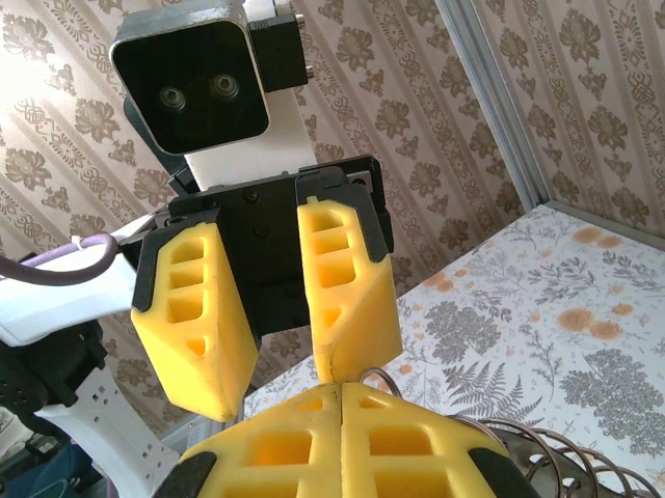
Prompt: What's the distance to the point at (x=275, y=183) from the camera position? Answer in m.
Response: The depth is 0.158 m.

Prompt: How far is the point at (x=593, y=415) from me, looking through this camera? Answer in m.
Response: Its depth is about 0.433 m.

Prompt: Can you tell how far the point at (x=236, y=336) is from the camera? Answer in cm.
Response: Looks like 13.1 cm.

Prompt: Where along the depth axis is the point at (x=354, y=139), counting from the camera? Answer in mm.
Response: 743 mm.

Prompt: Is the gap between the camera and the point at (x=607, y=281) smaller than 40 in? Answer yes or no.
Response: Yes

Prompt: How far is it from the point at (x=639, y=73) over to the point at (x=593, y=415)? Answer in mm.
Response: Around 395 mm.

